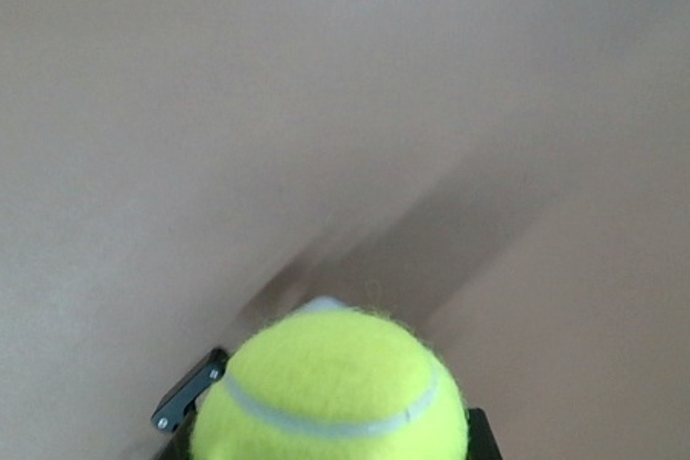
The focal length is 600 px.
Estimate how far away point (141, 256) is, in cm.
45.4
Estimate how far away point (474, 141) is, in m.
0.45
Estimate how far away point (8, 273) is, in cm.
45.1
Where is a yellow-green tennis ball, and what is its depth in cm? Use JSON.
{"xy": [328, 440], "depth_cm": 11.5}
